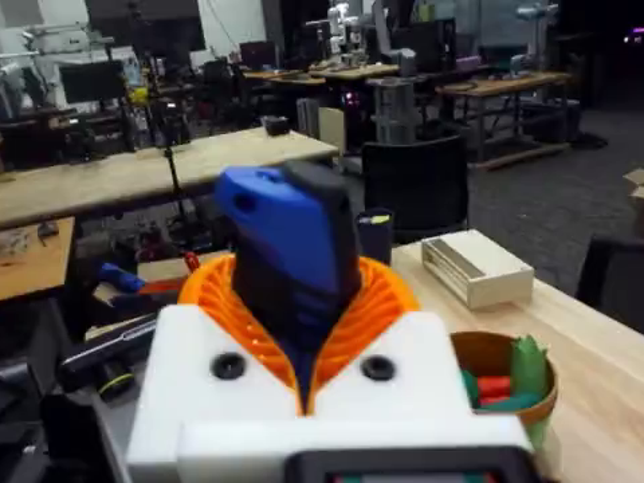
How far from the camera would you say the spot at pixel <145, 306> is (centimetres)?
113.1
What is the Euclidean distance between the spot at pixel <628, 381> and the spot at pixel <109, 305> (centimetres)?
100.9
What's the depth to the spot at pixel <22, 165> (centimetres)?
317.5
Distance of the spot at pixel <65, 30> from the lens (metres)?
4.989
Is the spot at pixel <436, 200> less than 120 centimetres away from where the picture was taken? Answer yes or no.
No
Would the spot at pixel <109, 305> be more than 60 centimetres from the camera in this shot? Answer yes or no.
Yes
